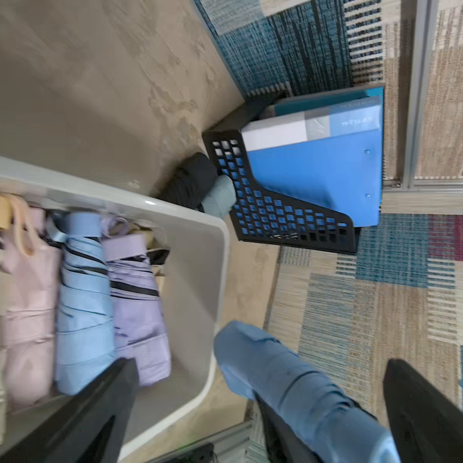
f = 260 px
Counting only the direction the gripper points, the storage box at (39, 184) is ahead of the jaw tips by 0.098 m.
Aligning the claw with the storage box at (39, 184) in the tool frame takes 0.143 m left and 0.035 m up.
